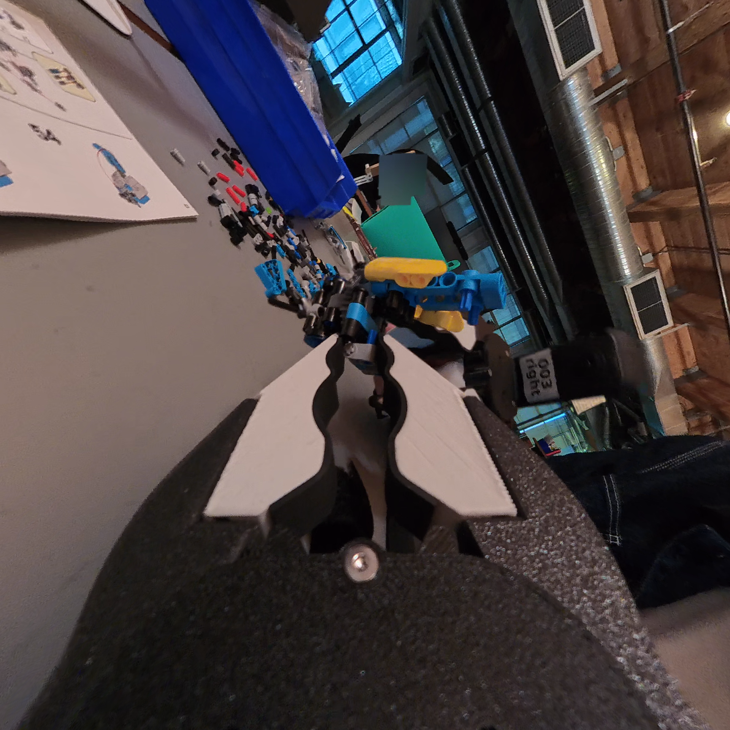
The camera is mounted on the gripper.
How far is the surface at (396, 410) from me, looking through this camera? Use a full sentence.
The surface at (396, 410) is at a depth of 10.2 cm.

How long would a straight line from the open booklet at (71, 158) to the long blue bin at (253, 110) be? Use a full sentence.
The real-world distance between the open booklet at (71, 158) and the long blue bin at (253, 110) is approximately 31.4 cm.

Let me know the depth of the open booklet at (71, 158). Use a full sentence.
The distance between the camera and the open booklet at (71, 158) comes out to 15.3 cm.

How much farther than the grey worktop at (118, 355) is the long blue bin at (253, 110) from the camera? Use a full sentence.
The range offset of the long blue bin at (253, 110) beyond the grey worktop at (118, 355) is 25.1 cm.

Of the surface at (199, 154) and the surface at (347, 509), which one is farther from the camera? Use a full sentence.
Of the pair the surface at (347, 509) and the surface at (199, 154), the one farther out is the surface at (199, 154).

Which would the camera see as farther away: the surface at (101, 336) or the surface at (634, 365)? Use a full sentence.
Ranking the surface at (101, 336) and the surface at (634, 365) by depth, the farther comes out as the surface at (634, 365).

Depth-wise, the surface at (411, 472) or the surface at (686, 47): which comes first? Use a full sentence.
Comparing the surface at (411, 472) and the surface at (686, 47), the smaller distance from the camera belongs to the surface at (411, 472).

